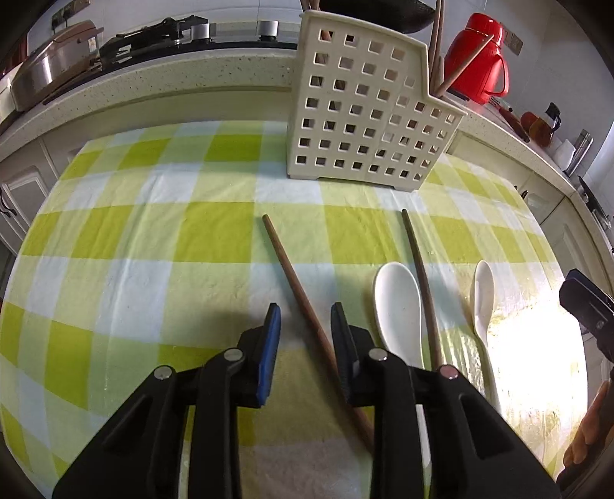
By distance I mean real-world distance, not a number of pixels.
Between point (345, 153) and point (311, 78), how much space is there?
7.4cm

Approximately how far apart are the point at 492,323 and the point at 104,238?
34.6 cm

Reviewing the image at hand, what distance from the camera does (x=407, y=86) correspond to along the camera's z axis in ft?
0.431

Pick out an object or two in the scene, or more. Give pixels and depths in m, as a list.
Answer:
- brown chopstick (303,296): 0.146 m
- slimmer white spoon (484,303): 0.159 m

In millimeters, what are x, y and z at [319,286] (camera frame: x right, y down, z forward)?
(9, 22, 155)

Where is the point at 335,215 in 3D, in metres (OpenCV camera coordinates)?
(0.024, -0.030, 0.193)

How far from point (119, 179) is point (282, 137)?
19.1cm

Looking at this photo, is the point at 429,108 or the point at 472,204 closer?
the point at 429,108

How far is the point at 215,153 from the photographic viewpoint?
22.0 centimetres

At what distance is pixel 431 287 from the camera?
16.9cm

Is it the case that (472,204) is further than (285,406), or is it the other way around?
(472,204)

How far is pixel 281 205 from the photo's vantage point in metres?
0.191

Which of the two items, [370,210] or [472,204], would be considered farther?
[472,204]

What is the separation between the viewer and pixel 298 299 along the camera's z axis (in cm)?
14.6

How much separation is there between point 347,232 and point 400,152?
0.089 m

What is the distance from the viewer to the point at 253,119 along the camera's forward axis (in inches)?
10.55

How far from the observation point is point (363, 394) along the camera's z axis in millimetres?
67

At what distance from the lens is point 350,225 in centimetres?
19.0
